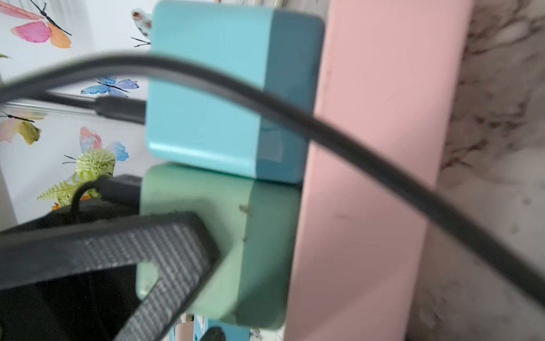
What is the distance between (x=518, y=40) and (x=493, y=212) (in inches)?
1.43

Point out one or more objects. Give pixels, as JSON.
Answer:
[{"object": "pink power strip", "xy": [352, 256]}]

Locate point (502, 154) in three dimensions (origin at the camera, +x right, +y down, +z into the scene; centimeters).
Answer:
(5.3, -0.4, 6.6)

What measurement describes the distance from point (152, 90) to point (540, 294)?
93 mm

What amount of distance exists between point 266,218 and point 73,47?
2.004 ft

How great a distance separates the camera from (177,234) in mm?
70

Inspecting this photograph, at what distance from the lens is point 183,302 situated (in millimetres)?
72

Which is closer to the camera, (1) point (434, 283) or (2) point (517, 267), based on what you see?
(2) point (517, 267)

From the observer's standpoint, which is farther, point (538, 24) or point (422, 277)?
point (422, 277)

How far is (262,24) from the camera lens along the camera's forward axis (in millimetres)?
68

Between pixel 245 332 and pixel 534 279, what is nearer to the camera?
pixel 534 279

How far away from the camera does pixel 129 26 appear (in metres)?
0.487

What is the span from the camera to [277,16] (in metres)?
0.067

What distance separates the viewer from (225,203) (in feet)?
0.241

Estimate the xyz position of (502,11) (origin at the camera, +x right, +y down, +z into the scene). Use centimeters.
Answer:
(5.4, -3.4, 6.7)

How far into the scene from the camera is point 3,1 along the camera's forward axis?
446mm

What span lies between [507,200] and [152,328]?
0.086 meters

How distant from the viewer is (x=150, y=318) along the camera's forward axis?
0.073m
